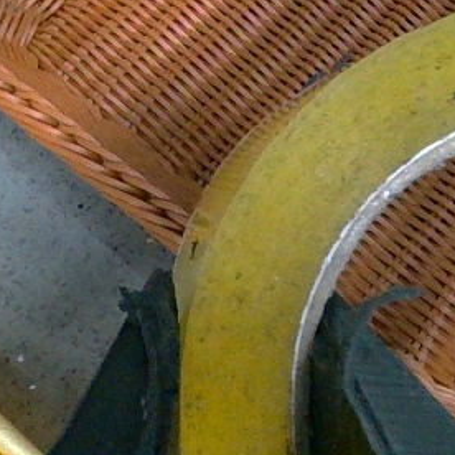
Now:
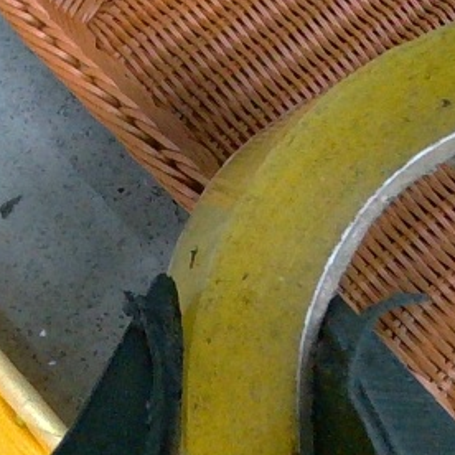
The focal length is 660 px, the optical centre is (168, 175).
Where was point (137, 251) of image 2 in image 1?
[103, 264]
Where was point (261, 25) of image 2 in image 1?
[199, 23]
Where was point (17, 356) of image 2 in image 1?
out of view
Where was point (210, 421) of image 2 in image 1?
moved
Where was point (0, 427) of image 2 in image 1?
out of view
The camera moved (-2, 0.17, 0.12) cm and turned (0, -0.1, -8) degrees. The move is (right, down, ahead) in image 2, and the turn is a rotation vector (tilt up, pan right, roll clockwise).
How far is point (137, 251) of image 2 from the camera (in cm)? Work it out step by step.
Match in image 1: (103, 264)
Lens distortion: small
Corrected for the turn = (103, 264) rotated by (0, 0.1, 8) degrees = (92, 254)
Disparity in x = 92 − 137 = -45 px
Pixels from centre = 92 − 168 = -76 px
Depth = (focal length × move right − pixels from centre × move ahead) / disparity = (660 × (-2) − (-76) × 0.12) / (-45) = (-1320 − (-9.12)) / (-45) = -1310.88 / (-45) = 29.1 cm
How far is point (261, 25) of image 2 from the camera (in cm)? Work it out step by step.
Match in image 1: (199, 23)
Lens distortion: small
Corrected for the turn = (199, 23) rotated by (0, 0.1, 8) degrees = (221, 29)
Disparity in x = 221 − 261 = -40 px
Pixels from centre = 221 − 168 = 53 px
Depth = (focal length × move right − pixels from centre × move ahead) / disparity = (660 × (-2) − 53 × 0.12) / (-40) = (-1320 − 6.36) / (-40) = -1326.36 / (-40) = 33.2 cm
